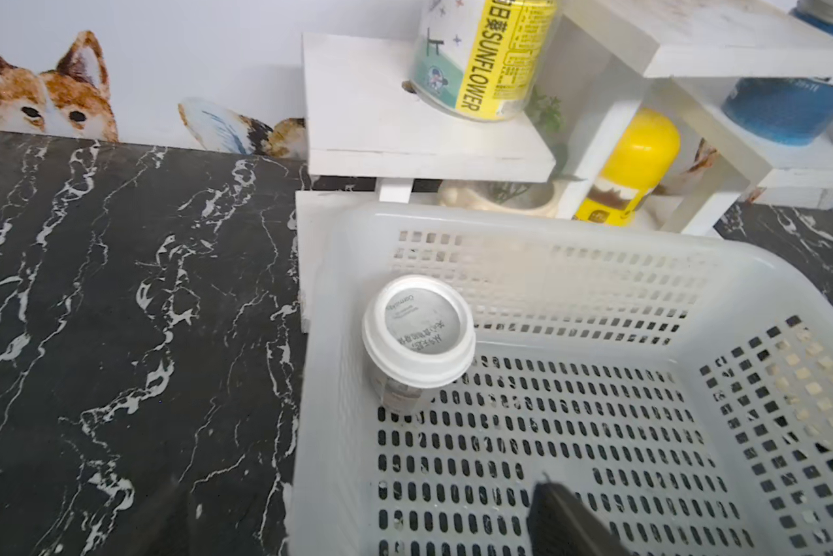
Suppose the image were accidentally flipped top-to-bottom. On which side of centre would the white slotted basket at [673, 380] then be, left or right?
right
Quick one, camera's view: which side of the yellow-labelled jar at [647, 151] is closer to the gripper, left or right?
left
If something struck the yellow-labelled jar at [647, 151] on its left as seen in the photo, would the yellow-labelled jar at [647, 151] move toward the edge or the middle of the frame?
the edge
